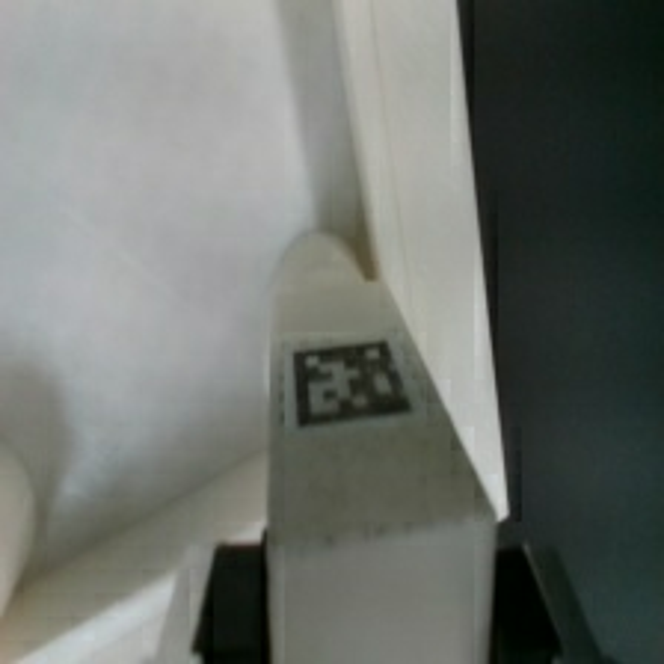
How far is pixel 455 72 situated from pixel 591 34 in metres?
0.06

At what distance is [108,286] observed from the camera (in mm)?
144

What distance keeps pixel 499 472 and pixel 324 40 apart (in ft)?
0.29

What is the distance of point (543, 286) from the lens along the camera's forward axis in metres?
0.16

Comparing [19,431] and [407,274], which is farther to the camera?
[19,431]

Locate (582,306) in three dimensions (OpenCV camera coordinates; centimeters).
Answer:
(8.6, -0.4, 16.5)

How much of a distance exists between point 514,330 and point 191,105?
0.11 meters

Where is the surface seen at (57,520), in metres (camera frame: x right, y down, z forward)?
(-0.092, 0.036, 0.155)

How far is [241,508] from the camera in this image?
5.72 inches

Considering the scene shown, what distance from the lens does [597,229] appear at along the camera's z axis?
16.1cm

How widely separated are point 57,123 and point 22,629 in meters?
0.09

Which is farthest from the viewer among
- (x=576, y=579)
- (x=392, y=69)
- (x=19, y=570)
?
(x=576, y=579)

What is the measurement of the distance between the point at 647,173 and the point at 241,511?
5.87 inches

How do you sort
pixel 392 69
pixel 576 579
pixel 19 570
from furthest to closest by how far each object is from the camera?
pixel 576 579
pixel 19 570
pixel 392 69

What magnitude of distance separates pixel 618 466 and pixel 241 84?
157 mm

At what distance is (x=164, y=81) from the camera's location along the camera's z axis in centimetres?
13.5

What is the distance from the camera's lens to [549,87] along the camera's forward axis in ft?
0.49

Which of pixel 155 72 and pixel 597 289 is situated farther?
pixel 597 289

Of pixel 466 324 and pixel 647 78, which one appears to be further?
pixel 647 78

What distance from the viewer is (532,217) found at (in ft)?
0.52

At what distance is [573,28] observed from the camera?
14.8 cm

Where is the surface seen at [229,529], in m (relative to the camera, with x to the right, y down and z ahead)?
(-0.032, 0.034, 0.141)

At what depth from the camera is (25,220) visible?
0.453ft
